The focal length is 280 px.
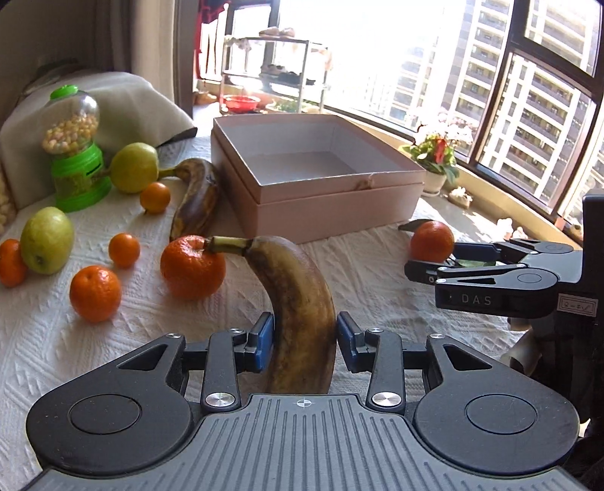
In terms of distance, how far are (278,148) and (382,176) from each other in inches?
7.80

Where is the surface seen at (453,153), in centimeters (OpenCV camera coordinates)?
(90.5, -57.2, 144.8)

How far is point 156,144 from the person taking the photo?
1.087ft

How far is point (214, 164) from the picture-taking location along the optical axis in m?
0.307

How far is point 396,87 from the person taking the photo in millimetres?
1815

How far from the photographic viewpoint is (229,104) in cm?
226.9

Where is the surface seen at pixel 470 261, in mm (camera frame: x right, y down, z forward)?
(165, 12, 241)

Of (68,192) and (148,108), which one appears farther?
(148,108)

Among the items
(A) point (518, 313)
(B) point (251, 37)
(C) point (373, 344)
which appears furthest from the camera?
(B) point (251, 37)

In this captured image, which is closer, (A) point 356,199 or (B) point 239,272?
(B) point 239,272

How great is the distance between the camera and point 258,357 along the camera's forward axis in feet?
0.322

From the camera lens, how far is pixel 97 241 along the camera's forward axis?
0.220m

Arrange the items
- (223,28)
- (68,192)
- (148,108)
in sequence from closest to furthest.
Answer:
(68,192) → (148,108) → (223,28)

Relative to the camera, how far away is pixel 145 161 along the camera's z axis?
276 mm

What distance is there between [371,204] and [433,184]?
4.995 feet

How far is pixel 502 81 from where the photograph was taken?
1.217 metres

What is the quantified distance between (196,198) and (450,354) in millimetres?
231

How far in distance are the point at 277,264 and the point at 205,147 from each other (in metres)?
0.328

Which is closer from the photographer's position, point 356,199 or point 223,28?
point 356,199

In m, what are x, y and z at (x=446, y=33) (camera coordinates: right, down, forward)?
(1.025, -1.531, 1.368)

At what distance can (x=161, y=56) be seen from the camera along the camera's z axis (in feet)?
1.427

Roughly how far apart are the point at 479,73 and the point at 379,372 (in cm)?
214.0

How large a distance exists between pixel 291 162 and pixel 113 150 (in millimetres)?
255
